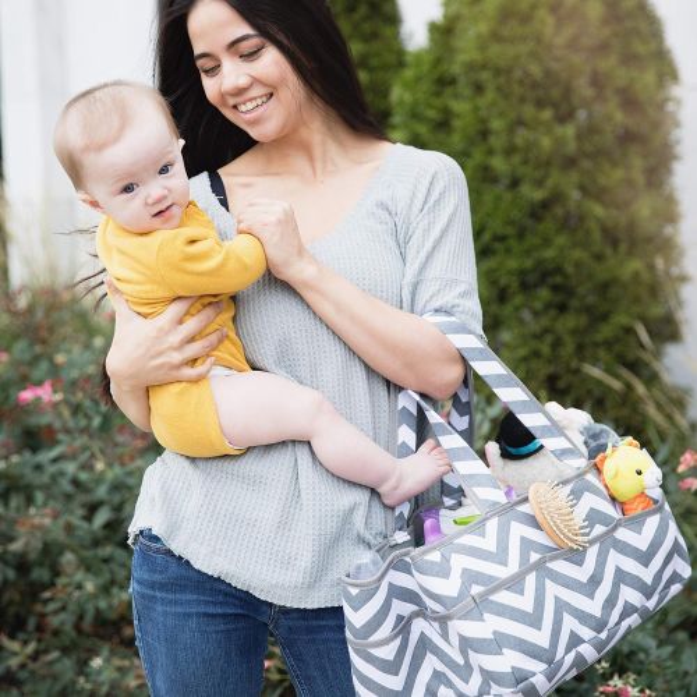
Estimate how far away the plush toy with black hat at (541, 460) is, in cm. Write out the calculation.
Opposite edges: (484, 447), (586, 448)
Actual span ≈ 17.6 cm
Span in the image = sqrt((586 - 484)^2 + (448 - 447)^2) = 102 px
Focal length ≈ 1090 px
Depth = focal length * actual span / span in the image = 1090 * 17.6 / 102 = 188.1 cm
